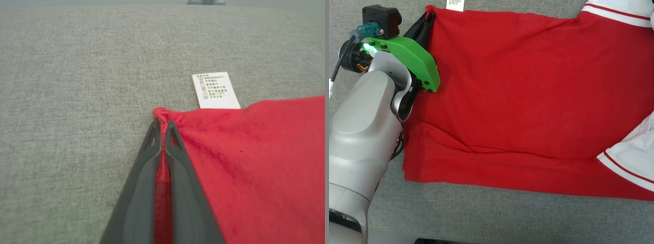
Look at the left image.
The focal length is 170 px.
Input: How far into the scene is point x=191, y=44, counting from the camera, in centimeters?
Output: 13.2
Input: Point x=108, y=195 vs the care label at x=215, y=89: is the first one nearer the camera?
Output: yes
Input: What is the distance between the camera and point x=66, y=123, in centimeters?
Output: 9.0
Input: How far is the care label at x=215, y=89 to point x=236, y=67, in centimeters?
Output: 3.2
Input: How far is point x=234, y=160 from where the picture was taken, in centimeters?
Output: 8.7
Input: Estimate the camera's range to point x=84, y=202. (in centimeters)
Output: 7.4
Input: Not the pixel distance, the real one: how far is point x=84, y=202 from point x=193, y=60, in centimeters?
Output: 11.3
